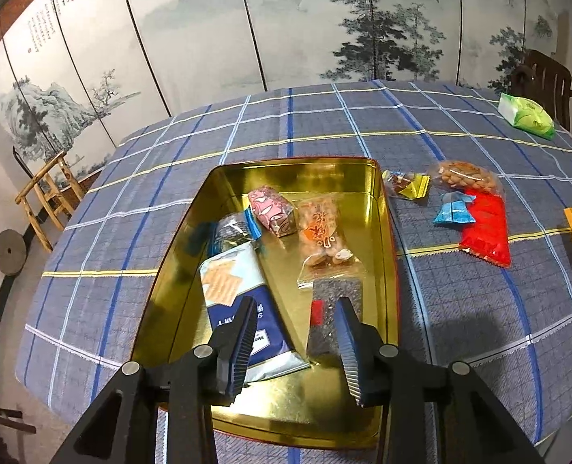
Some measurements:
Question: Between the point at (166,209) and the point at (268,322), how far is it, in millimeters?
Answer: Straight line: 229 millimeters.

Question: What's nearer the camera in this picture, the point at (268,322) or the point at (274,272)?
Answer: The point at (268,322) is closest.

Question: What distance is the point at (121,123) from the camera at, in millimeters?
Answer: 1081 millimeters from the camera.

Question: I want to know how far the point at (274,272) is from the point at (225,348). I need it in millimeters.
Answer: Somewhere around 144 millimeters.

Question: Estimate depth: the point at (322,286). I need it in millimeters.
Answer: 175 millimeters, roughly.

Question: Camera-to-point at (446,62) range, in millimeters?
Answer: I'd say 811 millimeters.

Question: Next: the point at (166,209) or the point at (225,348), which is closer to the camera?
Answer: It looks like the point at (225,348) is nearer.

